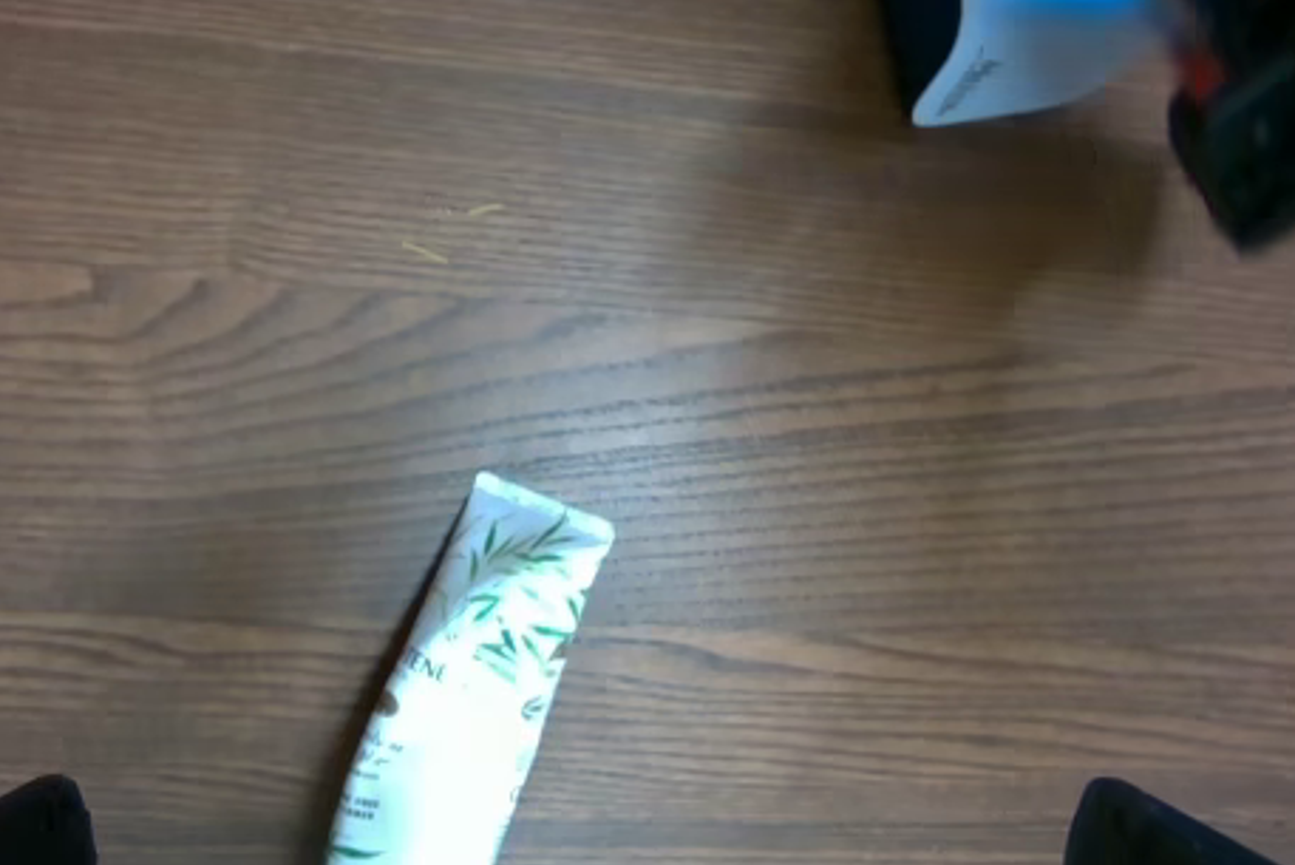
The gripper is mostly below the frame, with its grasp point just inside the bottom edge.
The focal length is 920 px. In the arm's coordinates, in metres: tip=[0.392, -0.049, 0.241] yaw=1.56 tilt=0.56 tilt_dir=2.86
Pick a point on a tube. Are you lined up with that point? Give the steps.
Tube: at (451, 741)
Spot straight below the gripper: (457, 660)
Offset right in the picture ≈ -0.001 m
Offset up in the picture ≈ -0.025 m
Picture right, in the arm's axes = (cos(yaw), sin(yaw)) = (cos(1.56), sin(1.56)) = (0.011, 1.000)
Picture up, in the arm's axes = (-sin(yaw), cos(yaw)) = (-1.000, 0.011)
Move = offset right × picture right + offset up × picture up = -0.001 × (0.011, 1.000) + (-0.025) × (-1.000, 0.011) = (0.025, -0.001) m
New position = tip + move = (0.392, -0.049) + (0.025, -0.001) = (0.417, -0.050) m
Length of the move = √(0.025² + (-0.001)²) = 0.025 m
Lined up (within 0.02 m)? 0.025 ≥ 0.02, so no
